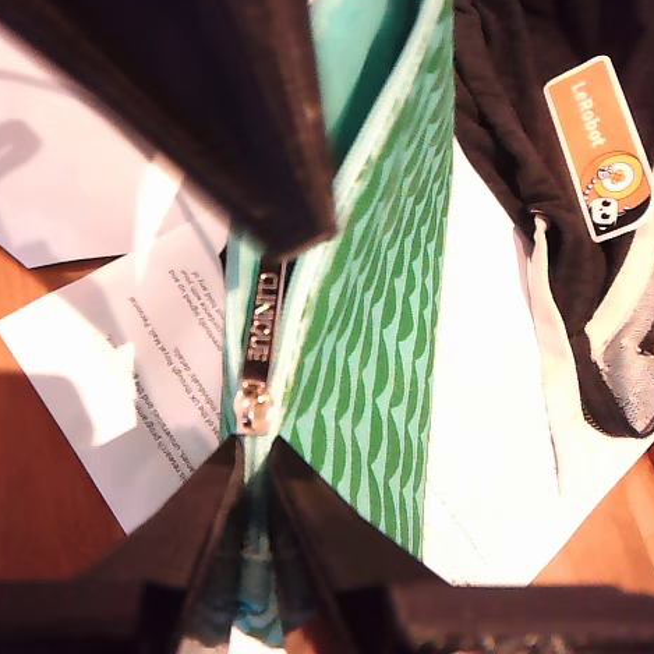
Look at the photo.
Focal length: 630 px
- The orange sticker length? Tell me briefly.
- Around 10.0 cm long.
